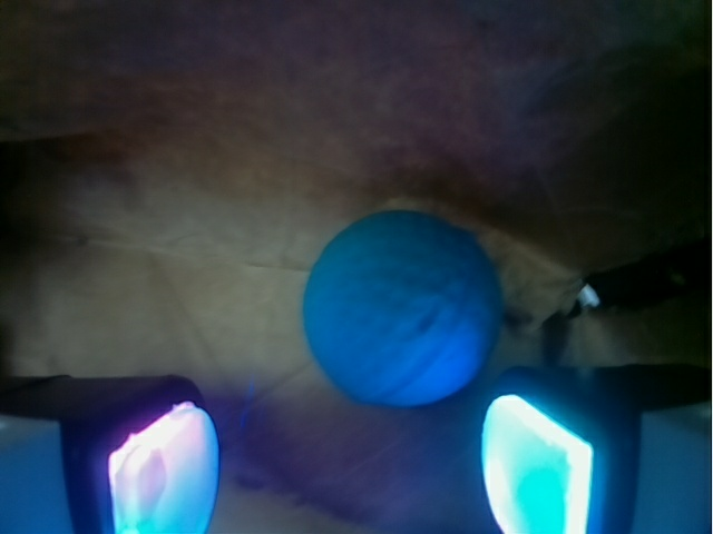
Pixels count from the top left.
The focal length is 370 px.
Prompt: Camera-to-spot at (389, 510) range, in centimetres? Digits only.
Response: 7.6

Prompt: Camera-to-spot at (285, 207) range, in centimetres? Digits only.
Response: 10.1

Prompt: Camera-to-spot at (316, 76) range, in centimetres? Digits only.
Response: 6.8

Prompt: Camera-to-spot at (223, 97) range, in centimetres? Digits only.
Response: 7.6

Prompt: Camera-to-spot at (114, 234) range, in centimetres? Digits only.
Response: 9.7

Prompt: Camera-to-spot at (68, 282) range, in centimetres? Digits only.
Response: 9.1

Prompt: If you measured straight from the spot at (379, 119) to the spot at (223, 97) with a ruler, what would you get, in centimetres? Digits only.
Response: 3.3

